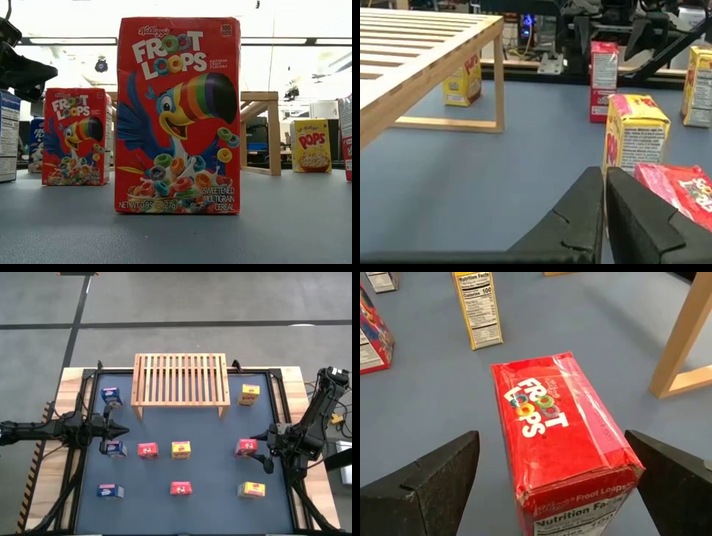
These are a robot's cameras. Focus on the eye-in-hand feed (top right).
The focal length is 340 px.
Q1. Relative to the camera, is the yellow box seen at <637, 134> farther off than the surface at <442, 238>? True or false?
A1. false

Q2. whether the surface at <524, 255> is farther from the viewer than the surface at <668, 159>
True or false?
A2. false

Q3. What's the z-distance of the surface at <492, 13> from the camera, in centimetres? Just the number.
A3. 120.0

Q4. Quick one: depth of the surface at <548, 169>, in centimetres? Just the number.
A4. 43.6

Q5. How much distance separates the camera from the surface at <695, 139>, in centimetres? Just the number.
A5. 51.1

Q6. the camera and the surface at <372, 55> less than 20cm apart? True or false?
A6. false

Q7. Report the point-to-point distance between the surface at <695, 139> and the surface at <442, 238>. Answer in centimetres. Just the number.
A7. 38.9

